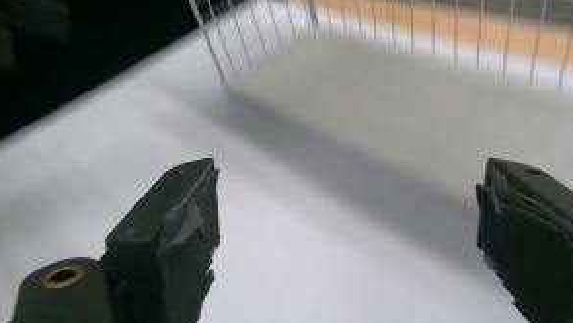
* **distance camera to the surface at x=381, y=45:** 0.46m
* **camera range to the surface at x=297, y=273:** 0.30m
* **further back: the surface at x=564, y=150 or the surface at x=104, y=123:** the surface at x=104, y=123
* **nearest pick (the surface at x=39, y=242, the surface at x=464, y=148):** the surface at x=464, y=148
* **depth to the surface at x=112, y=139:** 0.48m
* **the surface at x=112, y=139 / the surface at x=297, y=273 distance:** 0.29m
